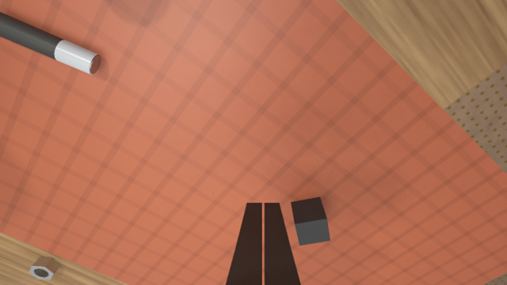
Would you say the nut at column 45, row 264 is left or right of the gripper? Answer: left
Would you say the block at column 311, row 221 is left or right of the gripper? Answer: right
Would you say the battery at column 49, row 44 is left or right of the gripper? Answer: left
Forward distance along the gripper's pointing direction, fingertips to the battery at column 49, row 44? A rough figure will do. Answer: 4 cm
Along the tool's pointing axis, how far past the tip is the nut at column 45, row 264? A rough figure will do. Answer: 5 cm
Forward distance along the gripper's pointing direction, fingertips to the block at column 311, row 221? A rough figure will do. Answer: 4 cm
